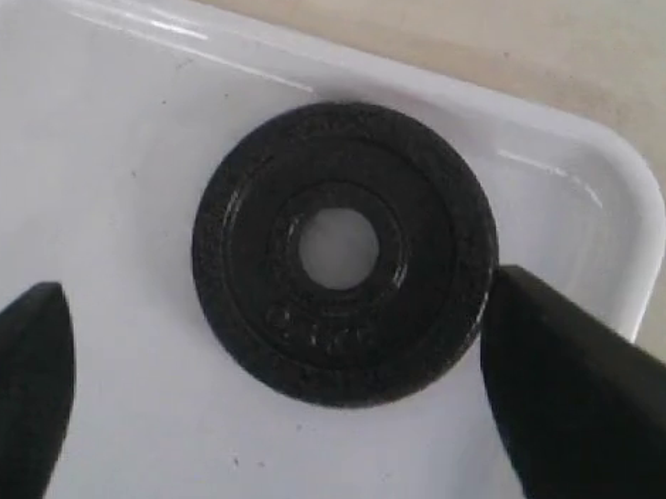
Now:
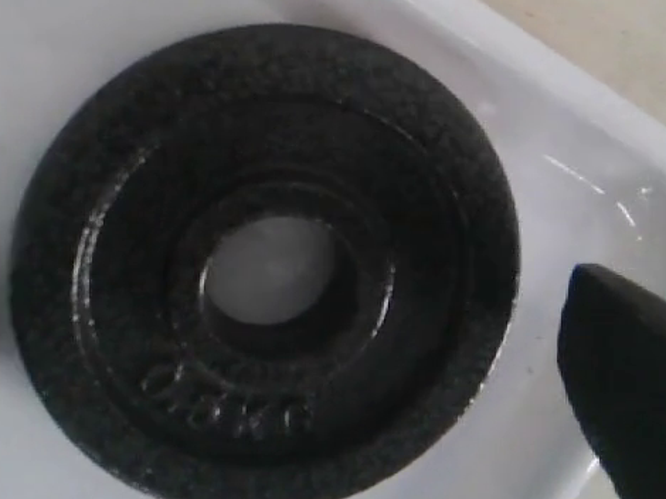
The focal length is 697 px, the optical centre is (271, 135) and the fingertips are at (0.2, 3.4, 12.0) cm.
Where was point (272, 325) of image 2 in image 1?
[344, 287]
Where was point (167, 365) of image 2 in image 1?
[280, 306]
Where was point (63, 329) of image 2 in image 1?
[217, 282]
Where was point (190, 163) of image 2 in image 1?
[273, 177]
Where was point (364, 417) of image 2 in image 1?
[407, 332]
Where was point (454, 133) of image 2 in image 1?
[424, 146]
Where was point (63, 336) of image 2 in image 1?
[217, 286]
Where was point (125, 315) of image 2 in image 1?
[252, 276]
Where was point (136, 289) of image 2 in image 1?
[256, 259]
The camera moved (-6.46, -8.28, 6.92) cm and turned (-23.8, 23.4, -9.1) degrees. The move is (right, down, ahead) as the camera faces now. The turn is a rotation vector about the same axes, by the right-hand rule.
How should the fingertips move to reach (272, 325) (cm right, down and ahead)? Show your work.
In image 1: (344, 287)
Lens distortion: small
Without the rotation = (344, 287) rotated by (23.8, -23.4, 9.1) degrees = (47, -24)
Shift in y = -24 - 325 = -349 px
Pixels from centre = -24 - 135 = -159 px
Depth = (focal length · move down - pixels from centre · move ahead) / shift = (697 · (-8.28) - (-159) · 6.92) / (-349) = (-5771.16 - (-1100.28)) / (-349) = -4670.88 / (-349) = 13.4 cm
Right of the camera = (x - centre x) · depth / focal length = (272 - 271) · 13.4 / 697 = 0.0 cm
Down from the camera = (y - centre y) · depth / focal length = (325 - 135) · 13.4 / 697 = 3.7 cm
Offset = (right, down, depth) - fingertips = (0.0, 3.7, 13.4) - (0.2, 3.4, 12.0) = (-0.2, 0.3, 1.4) cm
Is that point where the fingertips would close? maybe
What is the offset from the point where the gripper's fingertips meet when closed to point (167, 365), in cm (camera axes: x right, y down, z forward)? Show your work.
In image 1: (280, 306)
Lens distortion: small
Without the rotation = (280, 306) rotated by (23.8, -23.4, 9.1) degrees = (-27, -15)
Shift in y = -15 - 365 = -380 px
Pixels from centre = -15 - 135 = -150 px
Depth = (focal length · move down - pixels from centre · move ahead) / shift = (697 · (-8.28) - (-150) · 6.92) / (-380) = (-5771.16 - (-1038)) / (-380) = -4733.16 / (-380) = 12.5 cm
Right of the camera = (x - centre x) · depth / focal length = (167 - 271) · 12.5 / 697 = -1.9 cm
Down from the camera = (y - centre y) · depth / focal length = (365 - 135) · 12.5 / 697 = 4.1 cm
Offset = (right, down, depth) - fingertips = (-1.9, 4.1, 12.5) - (0.2, 3.4, 12.0) = (-2.1, 0.7, 0.5) cm
Is that point where the fingertips would close? yes
